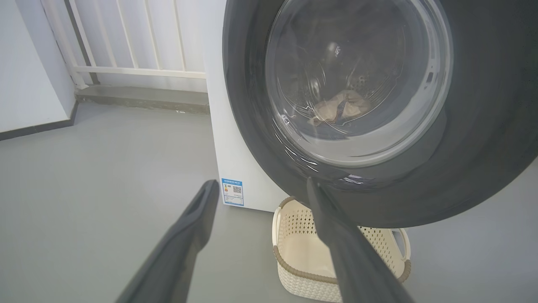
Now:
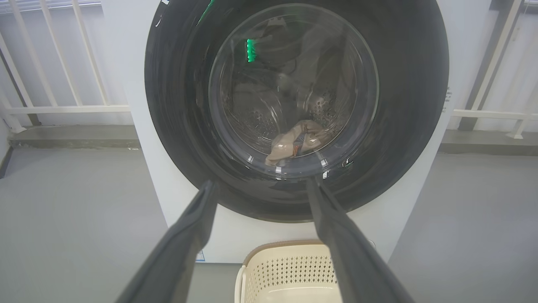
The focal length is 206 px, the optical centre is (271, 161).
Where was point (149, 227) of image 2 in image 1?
[196, 176]
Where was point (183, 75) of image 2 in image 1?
[253, 38]
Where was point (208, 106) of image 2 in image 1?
[268, 67]
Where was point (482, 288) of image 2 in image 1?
[495, 267]
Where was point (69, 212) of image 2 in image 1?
[129, 158]
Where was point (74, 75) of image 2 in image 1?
[133, 40]
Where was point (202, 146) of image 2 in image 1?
[259, 102]
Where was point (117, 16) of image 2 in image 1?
out of view
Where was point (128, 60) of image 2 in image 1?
[209, 23]
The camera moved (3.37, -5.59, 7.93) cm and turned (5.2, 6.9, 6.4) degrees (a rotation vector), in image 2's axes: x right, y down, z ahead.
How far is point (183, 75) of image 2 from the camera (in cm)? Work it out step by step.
Match in image 1: (253, 38)
Lens distortion: small
With the camera's turn undone = (253, 38) rotated by (-5.2, -6.9, -6.4) degrees = (217, 64)
Shift in x = 217 - 183 = 34 px
Pixels from centre = 217 - 271 = -54 px
Depth = (focal length * move right - pixels from centre * move ahead) / shift = (206 * 3.37 - (-54) * 7.93) / 34 = (694.22 - (-428.22)) / 34 = 1122.44 / 34 = 33.0 cm
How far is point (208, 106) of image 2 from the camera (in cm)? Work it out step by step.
Match in image 1: (268, 67)
Lens distortion: small
With the camera's turn undone = (268, 67) rotated by (-5.2, -6.9, -6.4) degrees = (234, 90)
Shift in x = 234 - 208 = 26 px
Pixels from centre = 234 - 271 = -37 px
Depth = (focal length * move right - pixels from centre * move ahead) / shift = (206 * 3.37 - (-37) * 7.93) / 26 = (694.22 - (-293.41)) / 26 = 987.63 / 26 = 38.0 cm
